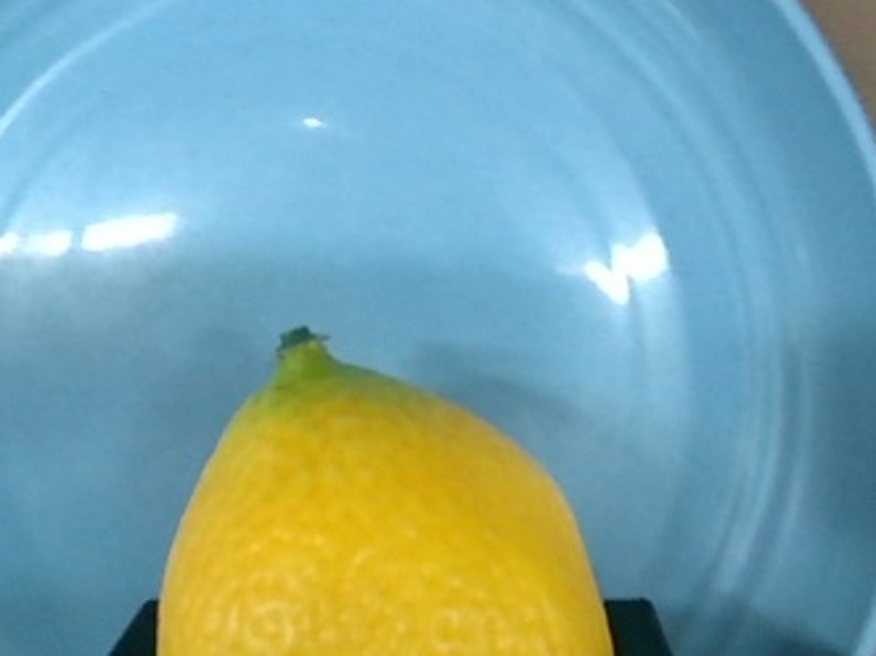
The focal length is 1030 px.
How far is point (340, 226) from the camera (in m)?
0.17
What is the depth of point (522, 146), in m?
0.17
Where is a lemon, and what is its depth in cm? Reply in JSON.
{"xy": [387, 654], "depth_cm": 10.6}
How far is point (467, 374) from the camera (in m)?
0.17
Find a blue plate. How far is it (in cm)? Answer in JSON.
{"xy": [228, 46], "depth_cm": 17.6}
